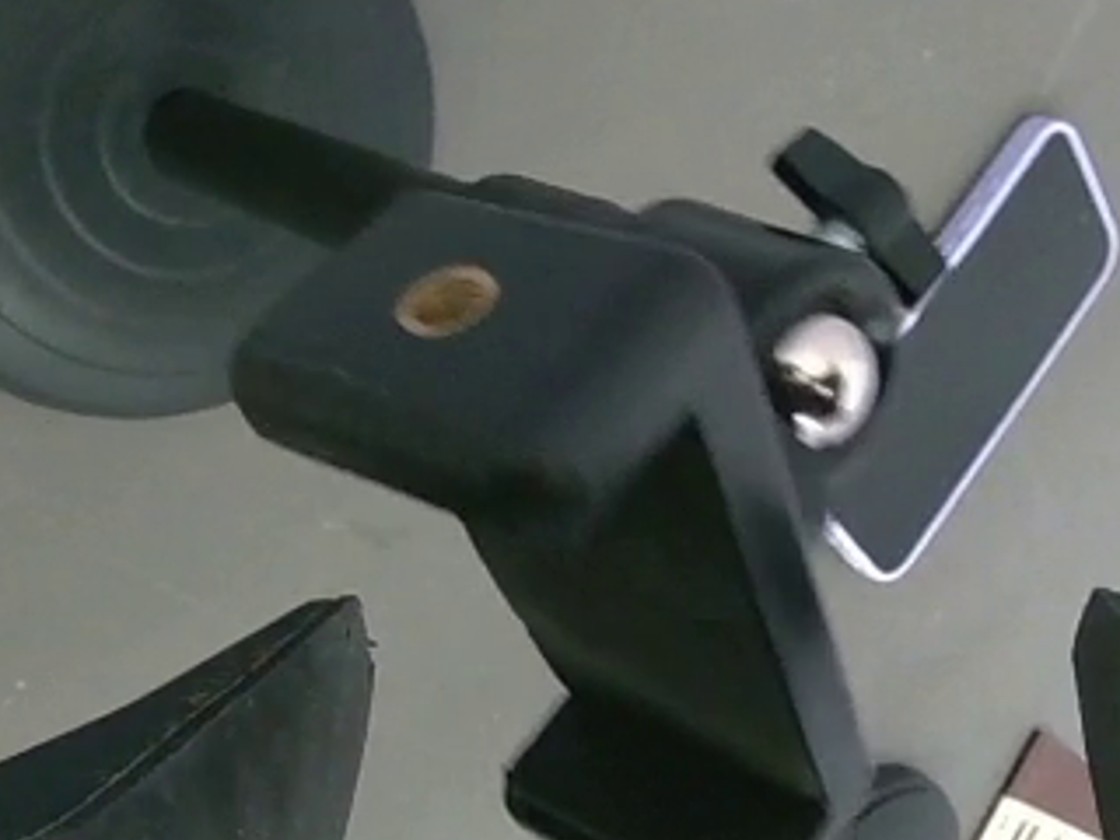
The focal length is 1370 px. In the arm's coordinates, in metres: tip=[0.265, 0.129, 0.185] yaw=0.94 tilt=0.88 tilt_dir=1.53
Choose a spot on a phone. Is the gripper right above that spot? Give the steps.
Phone: at (1027, 243)
Where the gripper would land: (716, 629)
Gap right in the picture: about 0.287 m
Gap up in the picture: about -0.043 m, ignoring height (the point only appears above the landing spot because of the viewpoint)
Picture right, in the arm's axes = (cos(yaw), sin(yaw)) = (cos(0.94), sin(0.94)) = (0.590, 0.808)
Picture up, in the arm's axes = (-sin(yaw), cos(yaw)) = (-0.808, 0.590)
Move = gap right * picture right + gap up * picture up = 0.287 * (0.590, 0.808) + (-0.043) * (-0.808, 0.590) = (0.204, 0.207) m
Goal = tip + move = (0.265, 0.129) + (0.204, 0.207) = (0.469, 0.336) m
Distance to move = sqrt(0.204^2 + 0.207^2) = 0.291 m
Lined up (within 0.02 m)? 0.291 >= 0.02, so no
